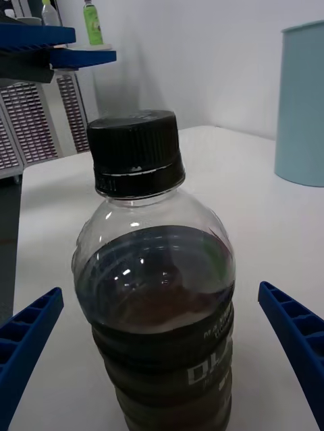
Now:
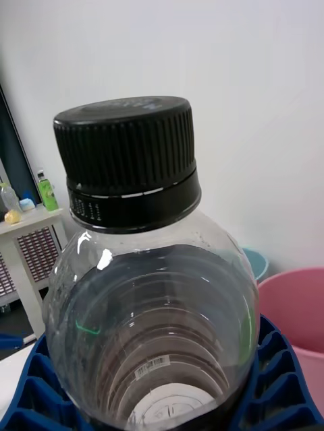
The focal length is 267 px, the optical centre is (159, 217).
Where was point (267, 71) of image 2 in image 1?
out of view
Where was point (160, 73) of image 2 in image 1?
out of view
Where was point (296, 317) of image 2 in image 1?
out of view
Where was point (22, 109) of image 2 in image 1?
out of view
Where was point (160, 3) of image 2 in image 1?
out of view
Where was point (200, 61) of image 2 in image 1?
out of view
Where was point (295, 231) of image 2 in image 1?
out of view
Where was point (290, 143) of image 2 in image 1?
out of view
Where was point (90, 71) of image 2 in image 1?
out of view
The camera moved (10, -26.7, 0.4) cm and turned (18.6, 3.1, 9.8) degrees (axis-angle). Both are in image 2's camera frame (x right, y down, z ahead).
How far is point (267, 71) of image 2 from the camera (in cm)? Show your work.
Match in image 1: out of view, so can't triangulate
Estimated depth: about 36.2 cm
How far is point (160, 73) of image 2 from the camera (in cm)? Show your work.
Match in image 1: out of view, so can't triangulate
Estimated depth: about 55.0 cm
